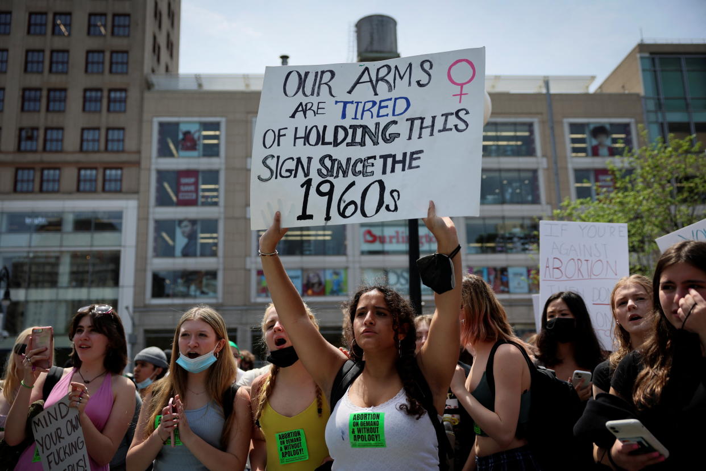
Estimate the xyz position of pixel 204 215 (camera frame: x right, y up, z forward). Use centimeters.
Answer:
(-860, 114, 3144)

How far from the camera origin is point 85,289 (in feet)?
101

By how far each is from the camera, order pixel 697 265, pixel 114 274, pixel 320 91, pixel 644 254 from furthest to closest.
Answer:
pixel 114 274 → pixel 644 254 → pixel 320 91 → pixel 697 265

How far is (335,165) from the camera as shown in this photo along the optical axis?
3.19m

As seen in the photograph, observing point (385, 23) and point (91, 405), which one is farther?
point (385, 23)

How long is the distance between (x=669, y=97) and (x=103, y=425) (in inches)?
1506

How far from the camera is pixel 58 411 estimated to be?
340 centimetres

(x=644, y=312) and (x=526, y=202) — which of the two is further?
(x=526, y=202)

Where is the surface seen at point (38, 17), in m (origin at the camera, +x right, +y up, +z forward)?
(-20.06, 13.86, 34.50)

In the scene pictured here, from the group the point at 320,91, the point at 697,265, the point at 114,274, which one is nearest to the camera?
the point at 697,265

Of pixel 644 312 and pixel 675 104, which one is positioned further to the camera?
pixel 675 104

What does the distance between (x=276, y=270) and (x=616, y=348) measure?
304 cm

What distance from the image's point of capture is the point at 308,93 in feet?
11.2

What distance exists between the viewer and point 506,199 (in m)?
32.4

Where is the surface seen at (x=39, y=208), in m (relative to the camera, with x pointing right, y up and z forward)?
(-18.23, 1.57, 31.47)

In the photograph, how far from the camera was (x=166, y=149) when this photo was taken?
3244cm

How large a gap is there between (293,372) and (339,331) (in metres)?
27.8

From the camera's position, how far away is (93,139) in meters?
32.7

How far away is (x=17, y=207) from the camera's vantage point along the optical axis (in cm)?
3152

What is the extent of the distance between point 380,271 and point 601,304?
975 inches

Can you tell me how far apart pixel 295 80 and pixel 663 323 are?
2.44 m

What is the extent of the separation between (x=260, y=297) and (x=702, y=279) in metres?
30.0

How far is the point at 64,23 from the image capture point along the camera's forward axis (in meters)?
34.5
